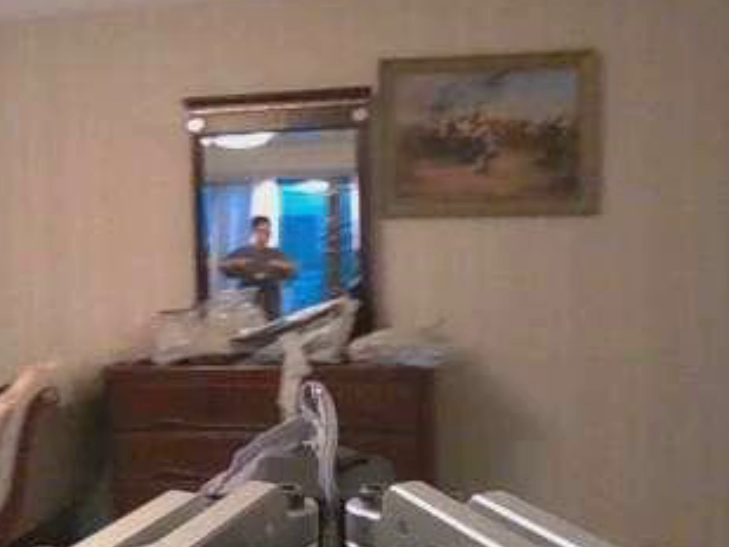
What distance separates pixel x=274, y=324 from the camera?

Estimated at 328.5 centimetres.

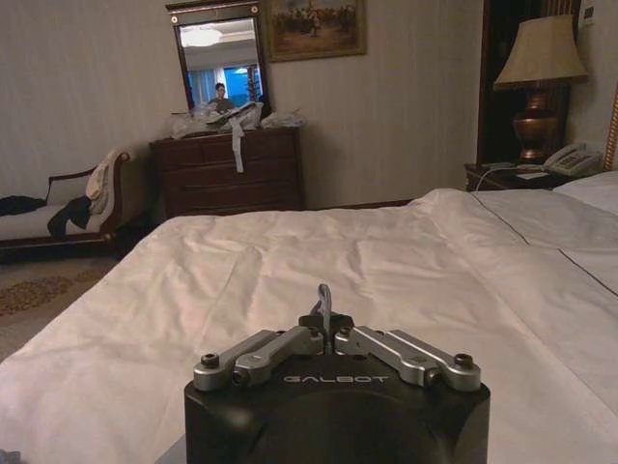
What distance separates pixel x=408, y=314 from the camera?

Estimated at 77.8 centimetres.

